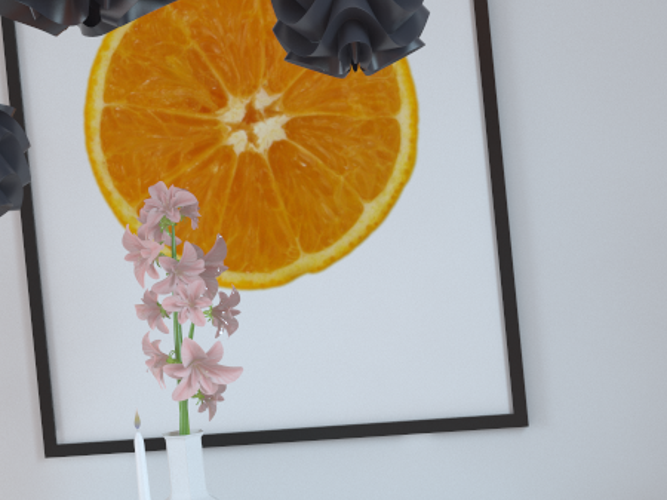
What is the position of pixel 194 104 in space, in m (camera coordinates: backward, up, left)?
(-2.12, 0.24, 0.23)

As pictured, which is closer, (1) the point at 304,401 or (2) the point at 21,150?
(2) the point at 21,150

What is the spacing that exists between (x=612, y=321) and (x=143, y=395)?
30.0 inches

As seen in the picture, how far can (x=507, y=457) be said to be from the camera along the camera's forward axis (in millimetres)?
2057

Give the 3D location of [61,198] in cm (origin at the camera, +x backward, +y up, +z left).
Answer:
(-217, 9, 45)

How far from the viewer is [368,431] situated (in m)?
2.08

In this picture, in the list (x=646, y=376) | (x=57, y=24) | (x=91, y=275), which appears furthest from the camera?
(x=91, y=275)

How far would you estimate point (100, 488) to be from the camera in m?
2.18

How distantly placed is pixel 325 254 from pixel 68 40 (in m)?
0.56

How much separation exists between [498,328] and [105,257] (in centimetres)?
65

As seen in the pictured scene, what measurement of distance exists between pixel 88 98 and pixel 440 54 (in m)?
0.58

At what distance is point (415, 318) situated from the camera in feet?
6.78

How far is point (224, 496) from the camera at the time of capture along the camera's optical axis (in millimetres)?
2141

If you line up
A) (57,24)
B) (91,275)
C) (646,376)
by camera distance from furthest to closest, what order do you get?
(91,275) → (646,376) → (57,24)

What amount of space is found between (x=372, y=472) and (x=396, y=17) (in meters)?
0.96

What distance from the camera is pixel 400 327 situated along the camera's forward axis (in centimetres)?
207

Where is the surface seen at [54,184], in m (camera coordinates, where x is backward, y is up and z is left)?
(-2.17, 0.11, 0.47)

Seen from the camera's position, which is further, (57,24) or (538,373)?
(538,373)

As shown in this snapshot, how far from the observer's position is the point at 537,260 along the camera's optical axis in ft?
6.70

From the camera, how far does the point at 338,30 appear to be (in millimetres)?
1360

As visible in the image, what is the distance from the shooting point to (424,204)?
2.06 m

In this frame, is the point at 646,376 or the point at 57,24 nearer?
the point at 57,24

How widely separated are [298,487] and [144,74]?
0.72m
